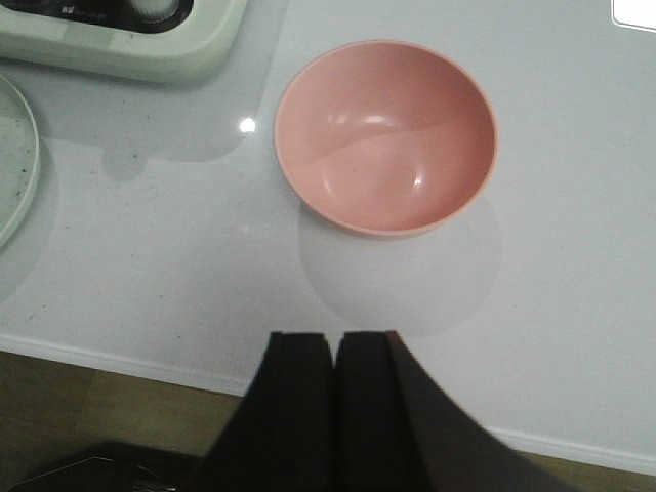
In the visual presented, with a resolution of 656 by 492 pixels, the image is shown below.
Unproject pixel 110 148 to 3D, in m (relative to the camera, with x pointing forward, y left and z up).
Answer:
(0.363, 0.153, 0.061)

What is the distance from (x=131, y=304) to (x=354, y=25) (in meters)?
0.272

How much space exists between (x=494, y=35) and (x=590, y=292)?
0.701ft

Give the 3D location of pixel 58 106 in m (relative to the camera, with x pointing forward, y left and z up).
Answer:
(0.374, 0.195, 0.094)

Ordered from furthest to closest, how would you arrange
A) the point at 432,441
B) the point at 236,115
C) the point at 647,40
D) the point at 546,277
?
1. the point at 647,40
2. the point at 236,115
3. the point at 546,277
4. the point at 432,441

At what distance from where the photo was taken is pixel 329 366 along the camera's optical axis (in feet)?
0.329

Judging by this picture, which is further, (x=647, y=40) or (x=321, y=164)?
(x=647, y=40)

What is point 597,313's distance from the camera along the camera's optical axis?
327 mm

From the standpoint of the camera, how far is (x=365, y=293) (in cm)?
33.1

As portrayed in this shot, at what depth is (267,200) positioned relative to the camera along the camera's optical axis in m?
0.353

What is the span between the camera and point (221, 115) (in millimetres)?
376

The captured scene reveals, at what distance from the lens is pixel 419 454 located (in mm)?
69

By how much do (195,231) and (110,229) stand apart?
0.057 metres

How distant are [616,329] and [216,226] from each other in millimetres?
269

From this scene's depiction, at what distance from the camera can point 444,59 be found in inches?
12.97

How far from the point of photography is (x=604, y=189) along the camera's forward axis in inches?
14.10

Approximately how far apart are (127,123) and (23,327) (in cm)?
15.5

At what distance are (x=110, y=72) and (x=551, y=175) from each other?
31.7 centimetres

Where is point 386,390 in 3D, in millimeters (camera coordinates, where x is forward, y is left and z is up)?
(89, -11, -28)

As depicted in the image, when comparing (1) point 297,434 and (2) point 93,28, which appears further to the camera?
(2) point 93,28

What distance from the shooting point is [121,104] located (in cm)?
37.7

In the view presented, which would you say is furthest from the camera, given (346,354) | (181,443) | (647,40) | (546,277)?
(181,443)

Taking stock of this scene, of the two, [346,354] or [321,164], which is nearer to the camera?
[346,354]
